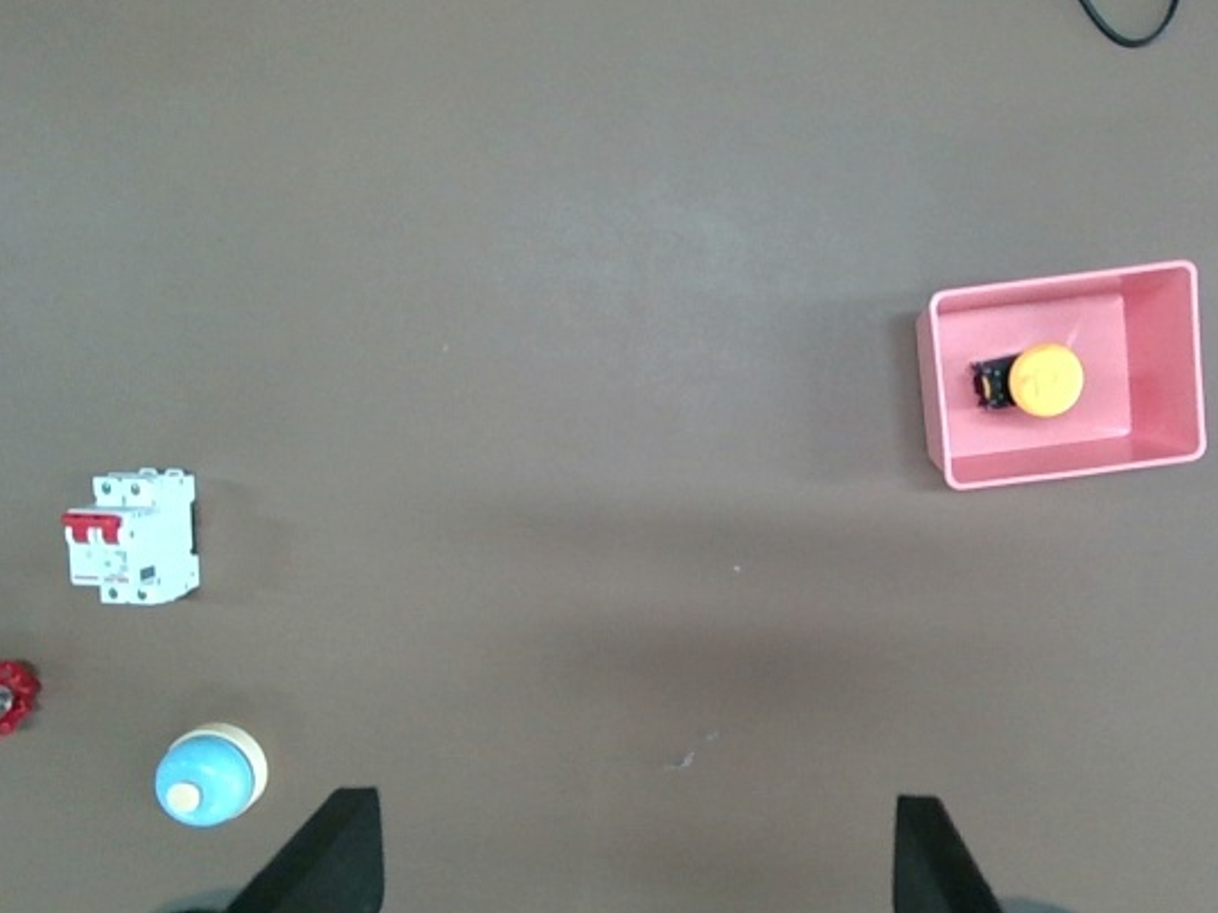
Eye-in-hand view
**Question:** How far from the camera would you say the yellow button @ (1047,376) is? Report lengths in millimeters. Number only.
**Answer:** 462

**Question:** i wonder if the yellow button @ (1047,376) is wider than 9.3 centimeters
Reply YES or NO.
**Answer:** NO.

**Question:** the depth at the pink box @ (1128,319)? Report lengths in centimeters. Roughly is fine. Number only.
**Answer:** 54

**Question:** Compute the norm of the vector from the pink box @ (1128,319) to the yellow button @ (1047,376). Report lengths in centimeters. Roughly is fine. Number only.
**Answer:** 12

